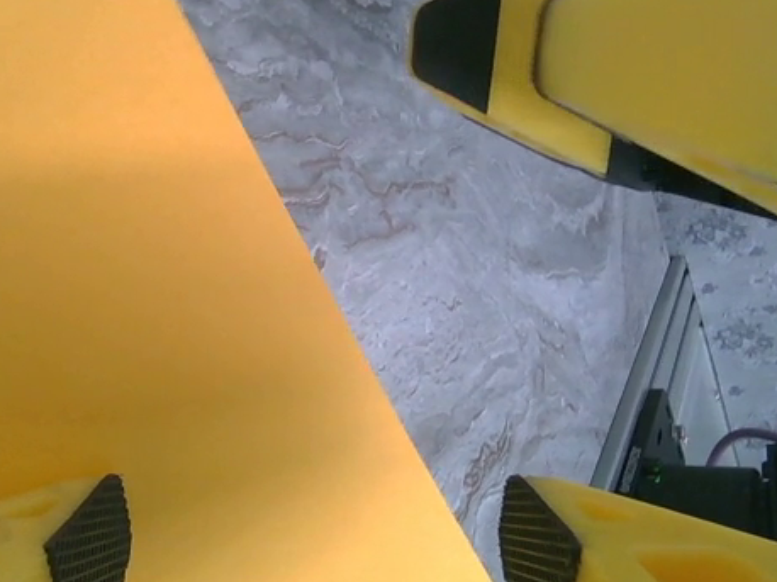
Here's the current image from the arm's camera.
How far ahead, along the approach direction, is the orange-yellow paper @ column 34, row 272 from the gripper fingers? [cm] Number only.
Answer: 1.0
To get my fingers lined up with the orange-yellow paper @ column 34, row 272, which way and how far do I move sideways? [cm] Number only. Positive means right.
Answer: -3.7
